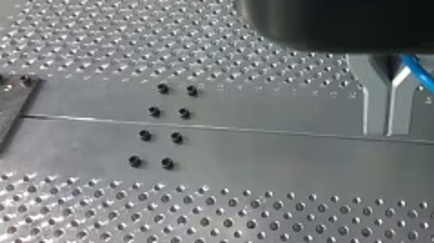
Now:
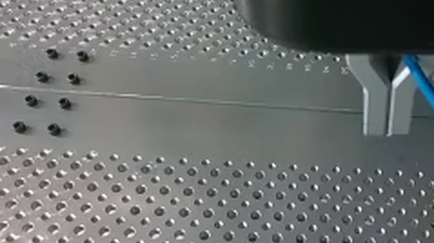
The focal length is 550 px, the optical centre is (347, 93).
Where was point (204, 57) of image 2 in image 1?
[306, 89]
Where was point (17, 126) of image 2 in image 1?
[132, 160]
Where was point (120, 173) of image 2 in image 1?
[231, 207]
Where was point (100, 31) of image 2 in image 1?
[207, 66]
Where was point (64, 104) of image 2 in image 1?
[176, 138]
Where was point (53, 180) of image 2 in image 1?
[167, 214]
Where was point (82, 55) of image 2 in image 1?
[191, 89]
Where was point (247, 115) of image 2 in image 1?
[352, 148]
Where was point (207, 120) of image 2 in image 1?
[312, 154]
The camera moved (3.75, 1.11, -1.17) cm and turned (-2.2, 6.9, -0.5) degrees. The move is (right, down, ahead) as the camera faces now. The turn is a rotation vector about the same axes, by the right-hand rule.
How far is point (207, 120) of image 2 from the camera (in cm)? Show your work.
Match in image 1: (312, 154)
Lens distortion: small
With the camera's turn undone = (312, 154) rotated by (2.2, -6.9, 0.5) degrees = (244, 133)
Disparity in x = 244 - 207 = 37 px
Pixels from centre = 244 - 347 = -103 px
Depth = (focal length * move right - pixels from centre * move ahead) / disparity = (550 * 3.75 - (-103) * (-1.17)) / 37 = (2062.5 - 120.51) / 37 = 1941.99 / 37 = 52.5 cm
